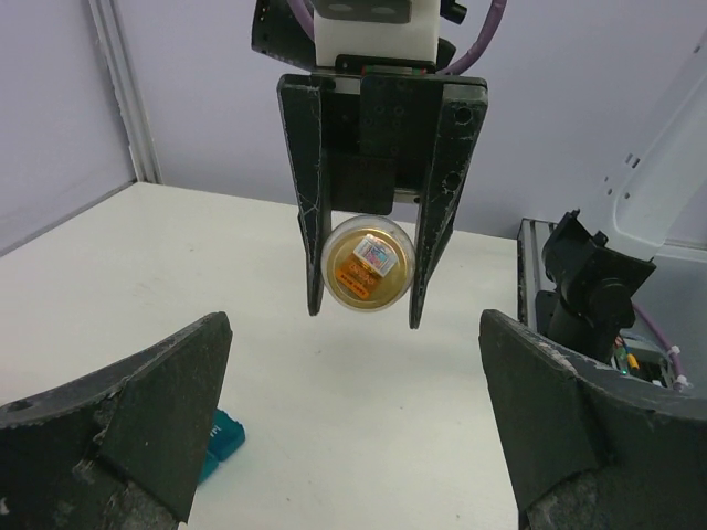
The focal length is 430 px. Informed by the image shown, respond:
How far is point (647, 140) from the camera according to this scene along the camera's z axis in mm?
338

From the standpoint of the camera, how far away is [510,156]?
672mm

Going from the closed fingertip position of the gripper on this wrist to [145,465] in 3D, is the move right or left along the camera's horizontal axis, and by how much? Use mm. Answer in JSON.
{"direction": "left", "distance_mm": 42}

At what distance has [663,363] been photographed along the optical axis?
0.454 m

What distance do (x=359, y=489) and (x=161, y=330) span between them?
0.286 m

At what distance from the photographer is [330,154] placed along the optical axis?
0.798 feet

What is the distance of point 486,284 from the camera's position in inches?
22.65

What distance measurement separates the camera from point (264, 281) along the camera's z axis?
1.865ft

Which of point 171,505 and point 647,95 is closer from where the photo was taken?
point 171,505

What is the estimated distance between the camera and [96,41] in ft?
2.400

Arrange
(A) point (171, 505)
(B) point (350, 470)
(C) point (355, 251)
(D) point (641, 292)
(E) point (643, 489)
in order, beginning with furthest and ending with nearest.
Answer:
(D) point (641, 292) > (B) point (350, 470) > (C) point (355, 251) > (A) point (171, 505) > (E) point (643, 489)

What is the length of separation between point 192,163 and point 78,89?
0.214 meters

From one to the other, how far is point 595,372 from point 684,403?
19 mm

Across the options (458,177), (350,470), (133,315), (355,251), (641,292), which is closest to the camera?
(355,251)

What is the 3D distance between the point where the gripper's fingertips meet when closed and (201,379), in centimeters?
5.3

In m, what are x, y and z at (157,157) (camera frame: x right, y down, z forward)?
(-0.406, -0.214, 0.856)

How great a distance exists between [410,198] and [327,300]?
28.4 cm

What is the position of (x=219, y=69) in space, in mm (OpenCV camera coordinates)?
(-238, -329, 722)

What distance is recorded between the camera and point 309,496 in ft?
1.099

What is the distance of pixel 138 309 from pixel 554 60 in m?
0.633

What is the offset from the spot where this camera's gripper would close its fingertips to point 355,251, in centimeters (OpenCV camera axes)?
(0.0, -2.5, 4.5)

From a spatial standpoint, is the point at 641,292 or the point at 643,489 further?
the point at 641,292

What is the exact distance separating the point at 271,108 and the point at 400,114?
579 mm

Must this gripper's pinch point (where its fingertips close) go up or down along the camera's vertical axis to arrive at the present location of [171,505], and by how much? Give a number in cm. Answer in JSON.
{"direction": "down", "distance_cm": 3.8}

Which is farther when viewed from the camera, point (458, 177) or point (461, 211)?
point (461, 211)

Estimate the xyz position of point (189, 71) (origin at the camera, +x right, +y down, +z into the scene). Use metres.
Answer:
(-0.295, -0.334, 0.738)

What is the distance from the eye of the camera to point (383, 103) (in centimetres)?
21.5
